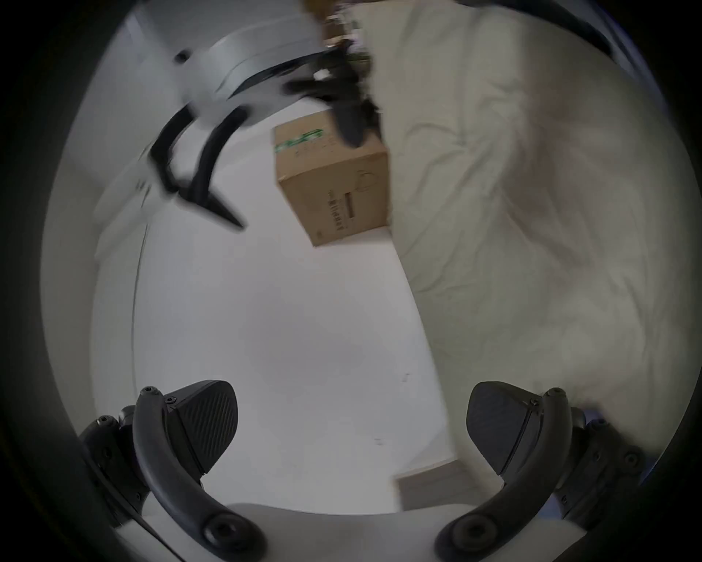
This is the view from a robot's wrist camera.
Question: the depth at the point at (286, 341)? Measure in millimetres. No need to be exact.
Answer: Roughly 1143 mm from the viewpoint.

Question: Out of the point at (448, 156) and the point at (310, 347), which is closer in?
Answer: The point at (448, 156) is in front.

Question: What's the camera depth reading for the point at (288, 188)? Measure in millimetres. No need to be exact.
Answer: 816 mm, roughly.

Question: I want to know how far the point at (278, 348) is from the camera. Measure in millimetres. No need to be exact.
Answer: I'd say 1131 mm.

Question: Report the depth value at the point at (188, 333). Measure in millimetres. No need to be exact.
Answer: Around 1204 mm.

